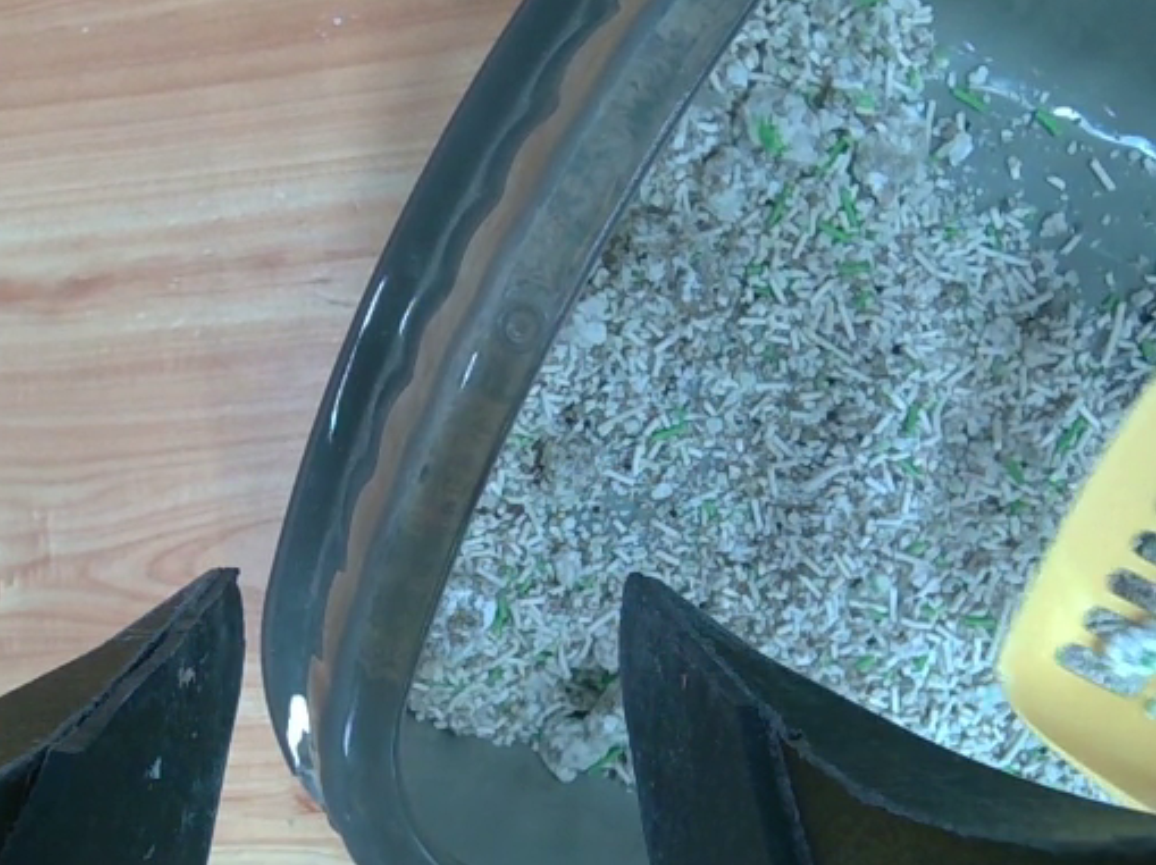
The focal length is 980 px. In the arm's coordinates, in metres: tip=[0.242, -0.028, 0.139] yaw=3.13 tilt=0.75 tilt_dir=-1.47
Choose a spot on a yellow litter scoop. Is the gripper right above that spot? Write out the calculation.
Yellow litter scoop: at (1079, 720)
Going straight down, the gripper lands at: (437, 569)
Offset right in the picture ~ 0.117 m
Offset up in the picture ~ -0.030 m
Picture right, in the arm's axes = (cos(yaw), sin(yaw)) = (cos(3.13), sin(3.13)) = (-1.000, 0.012)
Picture up, in the arm's axes = (-sin(yaw), cos(yaw)) = (-0.012, -1.000)
Move = offset right * picture right + offset up * picture up = 0.117 * (-1.000, 0.012) + (-0.030) * (-0.012, -1.000) = (-0.117, 0.031) m
New position = tip + move = (0.242, -0.028) + (-0.117, 0.031) = (0.125, 0.003) m
Distance to move = sqrt((-0.117)**2 + 0.031**2) = 0.121 m
Lined up (within 0.02 m)? 0.121 >= 0.02, so no
